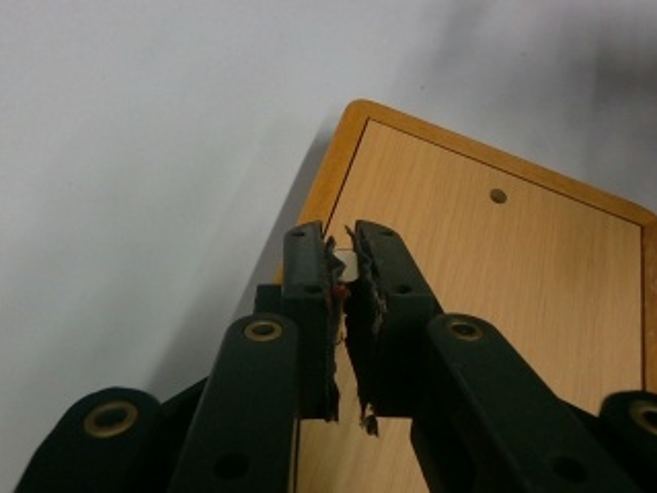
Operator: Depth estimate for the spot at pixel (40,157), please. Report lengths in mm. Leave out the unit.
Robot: 149
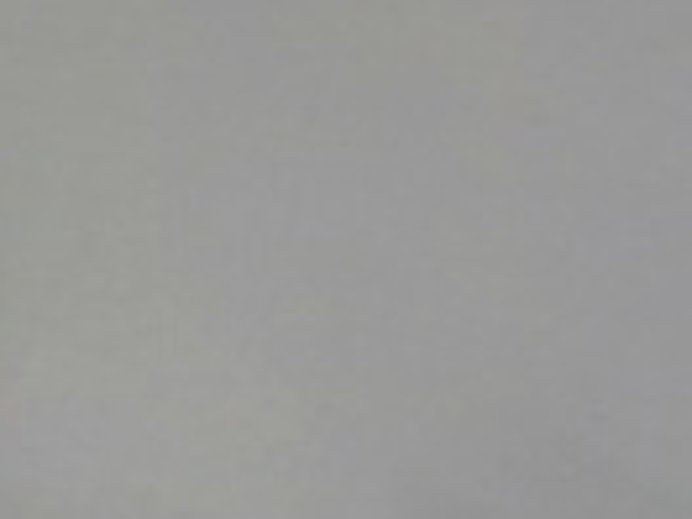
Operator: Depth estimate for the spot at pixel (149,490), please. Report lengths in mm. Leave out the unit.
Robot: 224
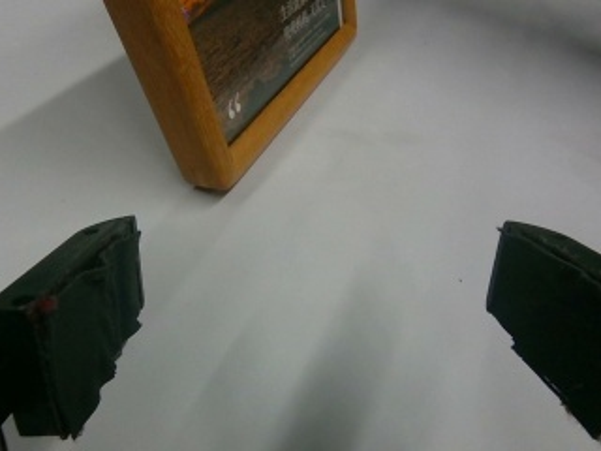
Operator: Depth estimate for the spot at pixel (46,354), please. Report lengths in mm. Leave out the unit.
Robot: 60
